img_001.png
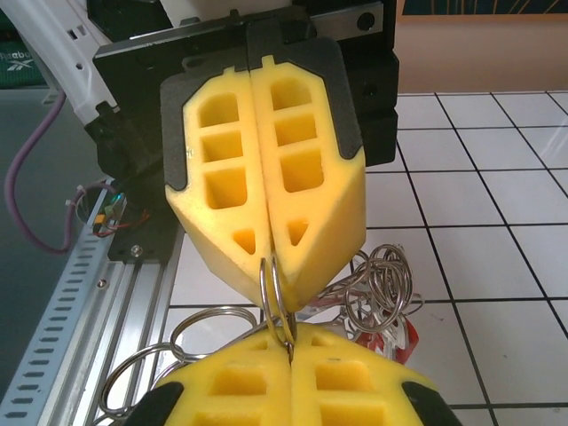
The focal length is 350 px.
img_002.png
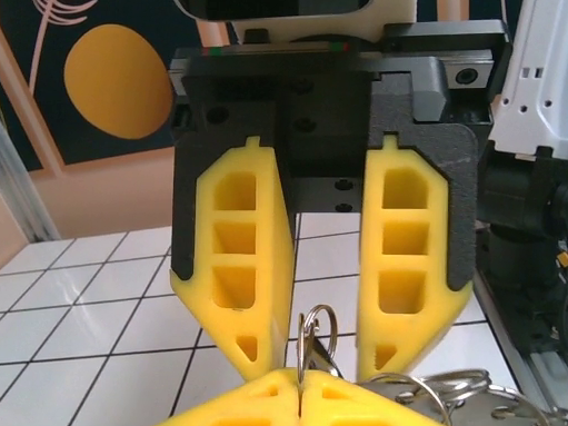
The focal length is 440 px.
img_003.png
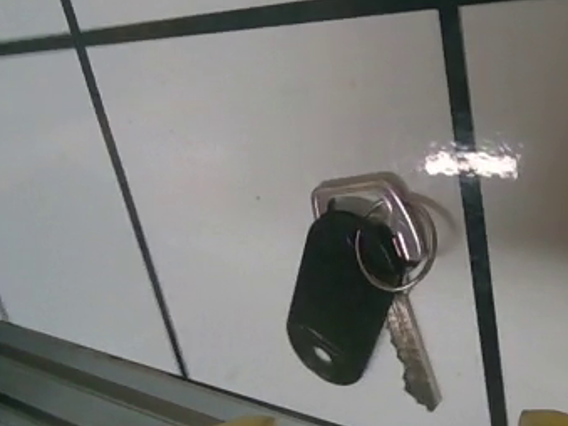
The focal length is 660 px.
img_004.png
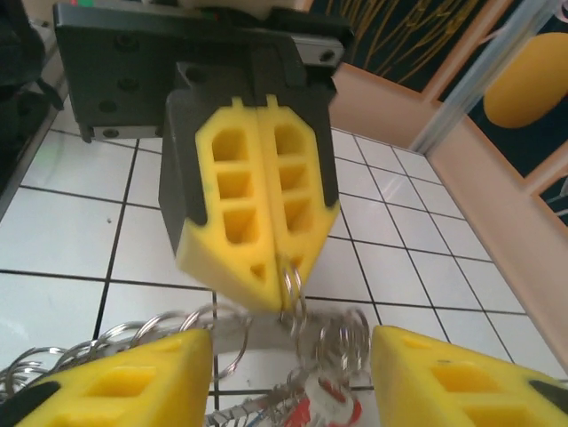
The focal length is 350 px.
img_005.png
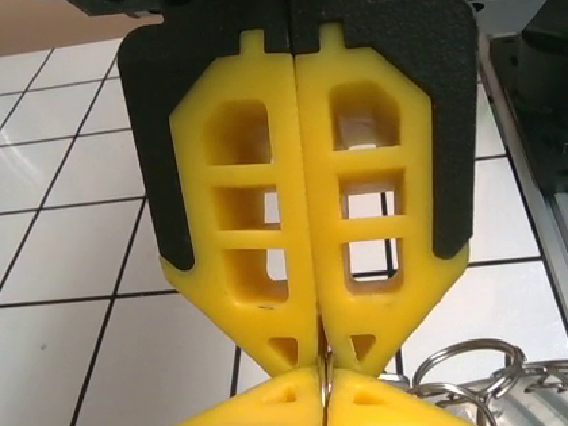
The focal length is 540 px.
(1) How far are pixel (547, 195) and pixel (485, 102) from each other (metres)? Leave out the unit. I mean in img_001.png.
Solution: 0.229
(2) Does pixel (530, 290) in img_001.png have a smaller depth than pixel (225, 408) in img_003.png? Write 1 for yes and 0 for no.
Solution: 0
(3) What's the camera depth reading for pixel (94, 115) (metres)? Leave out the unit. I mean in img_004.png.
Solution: 0.119
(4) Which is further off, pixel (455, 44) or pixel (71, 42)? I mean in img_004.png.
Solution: pixel (455, 44)
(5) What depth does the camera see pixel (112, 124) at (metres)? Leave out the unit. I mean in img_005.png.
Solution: 0.547
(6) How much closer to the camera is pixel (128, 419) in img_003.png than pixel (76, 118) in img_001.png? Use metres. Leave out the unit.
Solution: 0.357
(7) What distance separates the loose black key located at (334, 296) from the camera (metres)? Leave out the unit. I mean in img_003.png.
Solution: 0.140
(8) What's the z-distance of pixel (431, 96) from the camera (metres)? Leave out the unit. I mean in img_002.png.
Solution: 0.112
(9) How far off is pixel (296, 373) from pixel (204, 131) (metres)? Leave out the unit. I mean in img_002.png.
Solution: 0.066
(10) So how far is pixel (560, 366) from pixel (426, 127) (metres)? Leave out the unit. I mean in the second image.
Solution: 0.349
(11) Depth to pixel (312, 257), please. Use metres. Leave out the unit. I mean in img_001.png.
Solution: 0.079
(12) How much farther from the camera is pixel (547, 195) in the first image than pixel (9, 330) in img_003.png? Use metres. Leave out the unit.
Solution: 0.192
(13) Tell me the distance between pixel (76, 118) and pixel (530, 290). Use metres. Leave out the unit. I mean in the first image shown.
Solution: 0.703
